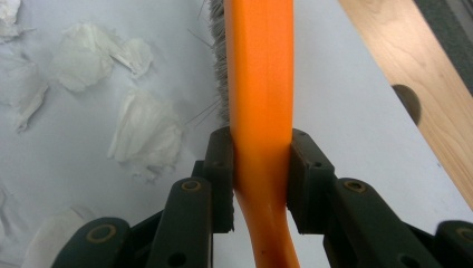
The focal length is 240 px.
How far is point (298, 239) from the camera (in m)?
0.181
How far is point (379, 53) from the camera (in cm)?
23.6
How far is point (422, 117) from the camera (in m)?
0.247
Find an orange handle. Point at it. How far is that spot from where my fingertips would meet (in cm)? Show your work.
Where the fingertips would meet: pixel (255, 147), depth ≈ 11.2 cm
Orange handle: pixel (258, 19), depth ≈ 7.9 cm
Forward = object depth − fingertip depth = 7.9 − 11.2 = -3.3 cm
Right of the fingertips ≈ -0.2 cm
Down from the fingertips ≈ -4.4 cm
Distance = √(forward² + right² + down²) = √((-3.3)² + (-0.2)² + (-4.4)²) = 5.5 cm
